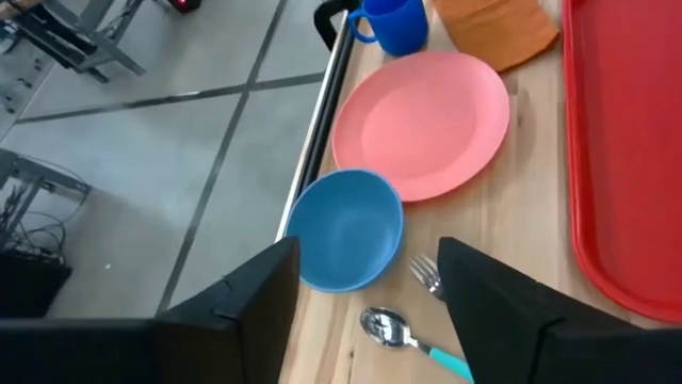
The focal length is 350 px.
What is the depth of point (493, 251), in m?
0.38
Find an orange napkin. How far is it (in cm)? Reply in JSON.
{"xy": [503, 31], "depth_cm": 49.4}
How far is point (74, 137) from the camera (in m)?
3.04
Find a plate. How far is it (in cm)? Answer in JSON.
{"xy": [420, 127], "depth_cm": 49.3}
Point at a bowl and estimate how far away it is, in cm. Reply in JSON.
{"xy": [346, 223], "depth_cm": 45.7}
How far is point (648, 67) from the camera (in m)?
0.39
